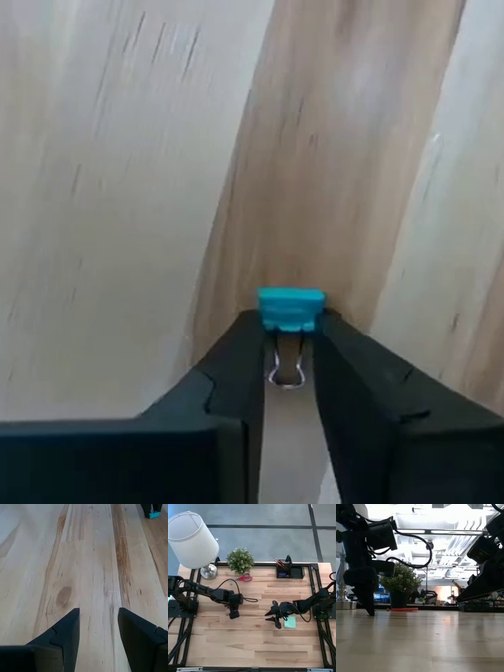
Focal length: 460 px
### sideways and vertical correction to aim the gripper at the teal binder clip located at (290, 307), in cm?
left 0.2 cm / up 0.9 cm

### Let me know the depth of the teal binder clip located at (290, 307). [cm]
10.4 cm

